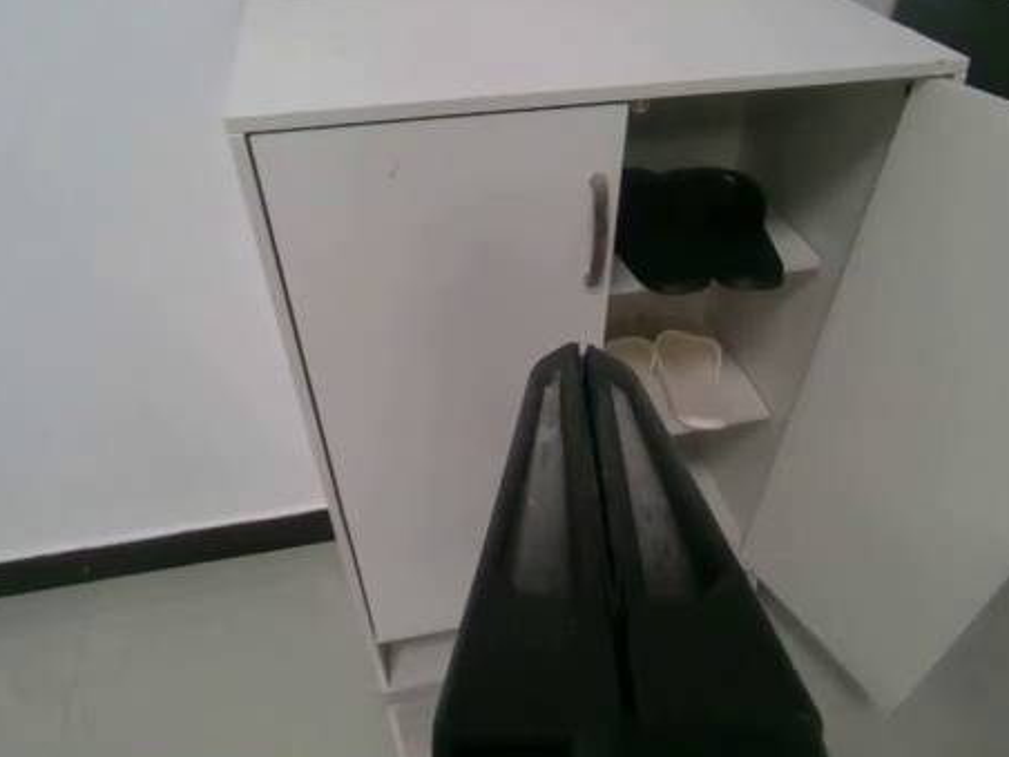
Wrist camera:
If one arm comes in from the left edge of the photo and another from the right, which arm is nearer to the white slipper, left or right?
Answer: right
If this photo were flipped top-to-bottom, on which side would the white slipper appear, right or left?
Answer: right
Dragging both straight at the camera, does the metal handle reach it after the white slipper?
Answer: no
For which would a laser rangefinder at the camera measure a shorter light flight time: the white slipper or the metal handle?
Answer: the metal handle
